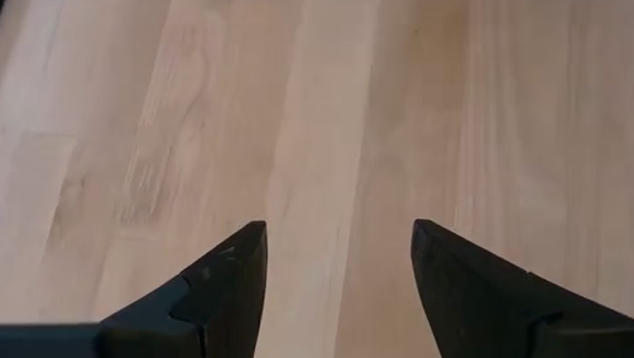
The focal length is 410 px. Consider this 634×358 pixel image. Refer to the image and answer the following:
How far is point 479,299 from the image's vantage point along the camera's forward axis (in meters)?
0.075

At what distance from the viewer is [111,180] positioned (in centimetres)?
24.1

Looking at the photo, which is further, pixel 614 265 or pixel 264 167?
pixel 264 167

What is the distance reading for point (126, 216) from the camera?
232mm

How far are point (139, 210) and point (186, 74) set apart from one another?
0.284 ft

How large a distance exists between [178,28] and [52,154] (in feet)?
0.381

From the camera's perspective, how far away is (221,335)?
6.6 cm

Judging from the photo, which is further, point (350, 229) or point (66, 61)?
point (66, 61)

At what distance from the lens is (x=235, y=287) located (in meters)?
0.073

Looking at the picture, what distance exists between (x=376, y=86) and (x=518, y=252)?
10.3 cm

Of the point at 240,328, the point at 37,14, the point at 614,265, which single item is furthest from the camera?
the point at 37,14

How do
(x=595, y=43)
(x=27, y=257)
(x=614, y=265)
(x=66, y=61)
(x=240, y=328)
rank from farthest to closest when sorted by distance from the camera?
(x=66, y=61) > (x=27, y=257) > (x=595, y=43) > (x=614, y=265) > (x=240, y=328)

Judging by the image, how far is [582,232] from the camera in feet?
0.568

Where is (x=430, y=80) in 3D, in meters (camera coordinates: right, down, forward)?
(0.057, -0.050, 0.207)

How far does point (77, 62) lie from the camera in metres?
0.274

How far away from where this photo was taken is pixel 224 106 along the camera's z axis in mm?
234

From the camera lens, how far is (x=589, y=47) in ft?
0.626

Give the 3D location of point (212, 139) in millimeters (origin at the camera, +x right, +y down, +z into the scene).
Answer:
(-59, -22, 230)

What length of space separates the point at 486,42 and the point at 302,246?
13.6 cm

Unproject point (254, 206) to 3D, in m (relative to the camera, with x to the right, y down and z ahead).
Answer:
(-0.033, 0.014, 0.214)

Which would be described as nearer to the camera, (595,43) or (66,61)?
(595,43)

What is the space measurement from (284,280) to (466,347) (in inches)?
5.09

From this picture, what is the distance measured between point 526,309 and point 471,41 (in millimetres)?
175
